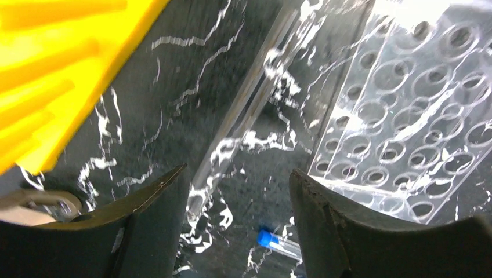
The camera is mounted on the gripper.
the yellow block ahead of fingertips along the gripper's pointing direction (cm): 4.6
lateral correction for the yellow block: left
